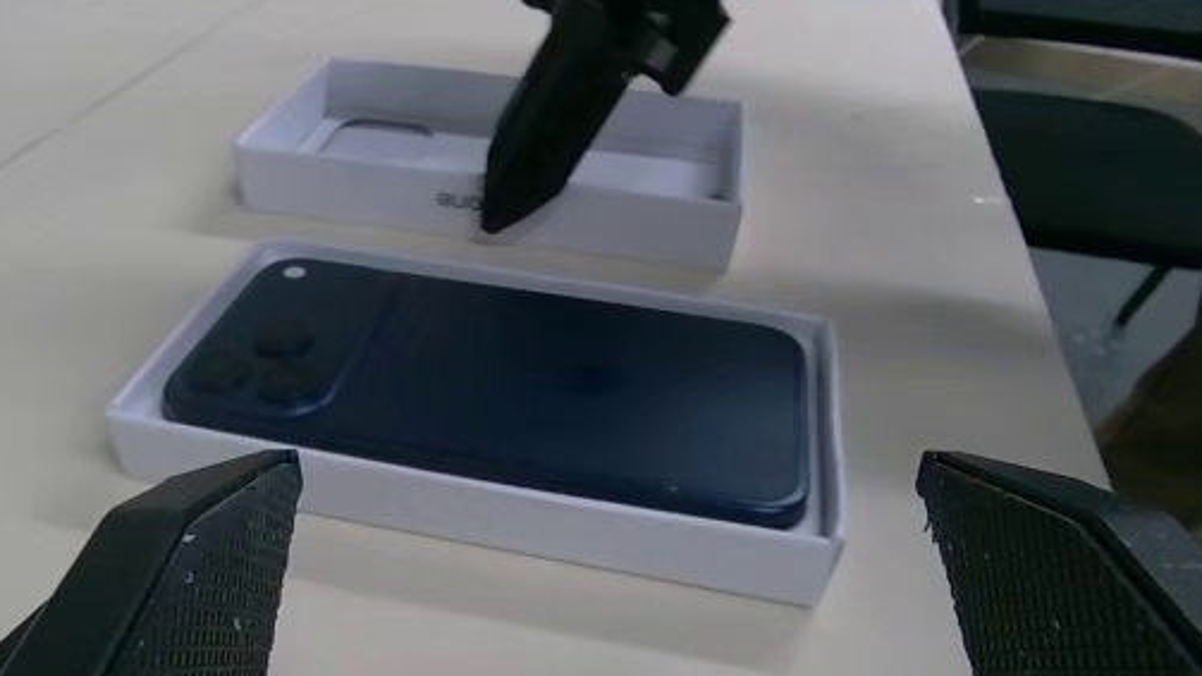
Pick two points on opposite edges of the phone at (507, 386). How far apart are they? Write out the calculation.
Actual size ≈ 15.2 cm
Edges: (205, 340), (812, 433)
Size in pixels = √((812 - 205)² + (433 - 340)²) = 614 px
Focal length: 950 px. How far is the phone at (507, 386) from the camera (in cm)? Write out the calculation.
Distance = focal length × actual size / size in pixels = 950 × 15.2 / 614 = 23.5 cm
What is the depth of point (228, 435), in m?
0.21
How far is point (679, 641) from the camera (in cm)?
20.1
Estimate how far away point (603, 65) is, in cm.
26.8
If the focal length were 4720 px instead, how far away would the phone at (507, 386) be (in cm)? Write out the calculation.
Distance = focal length × actual size / size in pixels = 4720 × 15.2 / 614 = 116.8 cm
